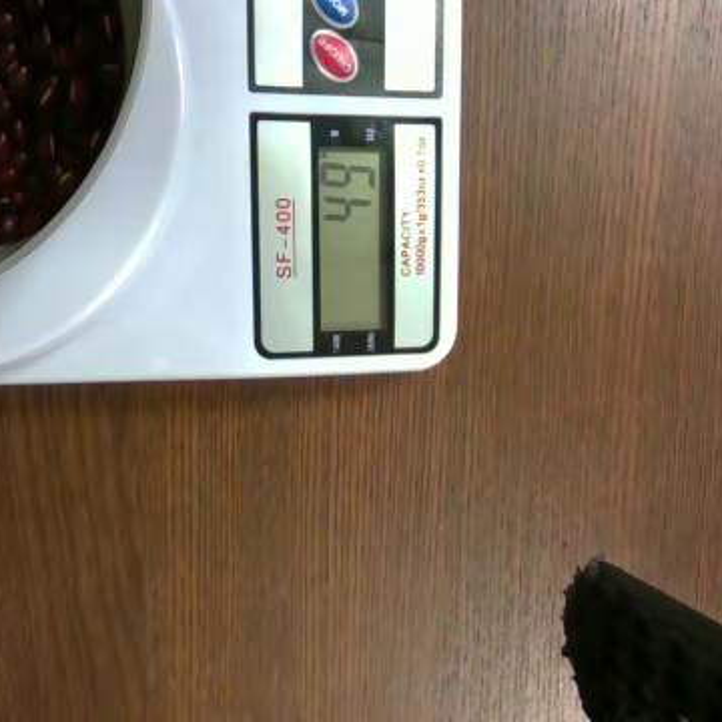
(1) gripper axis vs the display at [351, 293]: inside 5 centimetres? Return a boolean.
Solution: True
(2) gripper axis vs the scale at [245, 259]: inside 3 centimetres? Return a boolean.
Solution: True
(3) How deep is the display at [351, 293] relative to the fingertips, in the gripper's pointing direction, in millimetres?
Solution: 110 millimetres.
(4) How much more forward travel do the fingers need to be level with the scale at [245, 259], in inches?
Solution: 4.3 inches.
